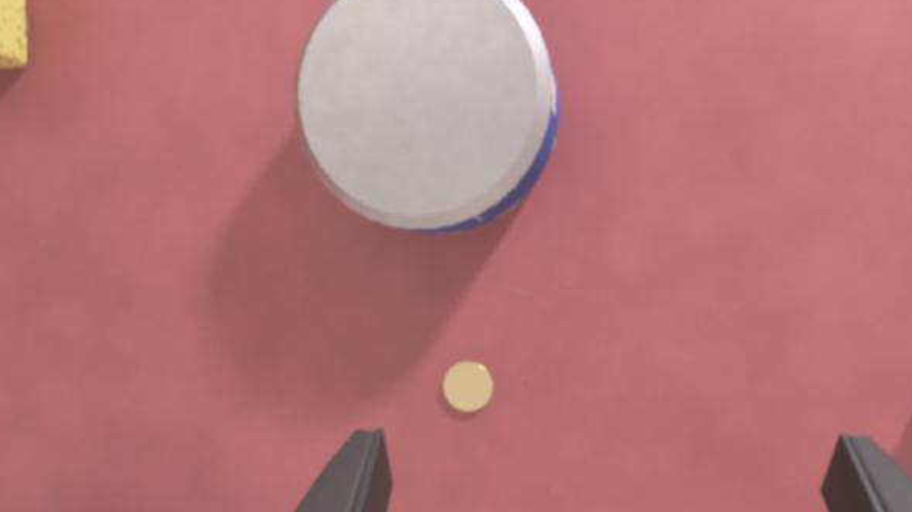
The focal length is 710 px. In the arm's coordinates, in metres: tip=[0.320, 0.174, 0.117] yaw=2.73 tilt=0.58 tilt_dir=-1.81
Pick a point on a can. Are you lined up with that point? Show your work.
Can: at (427, 97)
Spot straight below the gripper: (615, 359)
Gap right in the image ≈ -0.059 m
Gap up in the image ≈ 0.085 m
Image right, in the arm's axes = (cos(yaw), sin(yaw)) = (cos(2.73), sin(2.73)) = (-0.916, 0.400)
Image up, in the arm's axes = (-sin(yaw), cos(yaw)) = (-0.400, -0.916)
Move = gap right × image right + gap up × image up = -0.059 × (-0.916, 0.400) + 0.085 × (-0.400, -0.916) = (0.020, -0.101) m
Target = tip + move = (0.320, 0.174) + (0.020, -0.101) = (0.340, 0.073) m
Length of the move = √(0.020² + (-0.101)²) = 0.103 m
Lined up (within 0.02 m)? 0.103 ≥ 0.02, so no
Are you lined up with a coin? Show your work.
Coin: at (467, 386)
Spot straight below the gripper: (615, 359)
Gap right in the image ≈ -0.053 m
Gap up in the image ≈ -0.011 m
Image right, in the arm's axes = (cos(yaw), sin(yaw)) = (cos(2.73), sin(2.73)) = (-0.916, 0.400)
Image up, in the arm's axes = (-sin(yaw), cos(yaw)) = (-0.400, -0.916)
Move = gap right × image right + gap up × image up = -0.053 × (-0.916, 0.400) + (-0.011) × (-0.400, -0.916) = (0.053, -0.011) m
Target = tip + move = (0.320, 0.174) + (0.053, -0.011) = (0.373, 0.163) m
Length of the move = √(0.053² + (-0.011)²) = 0.054 m
Lined up (within 0.02 m)? 0.054 ≥ 0.02, so no
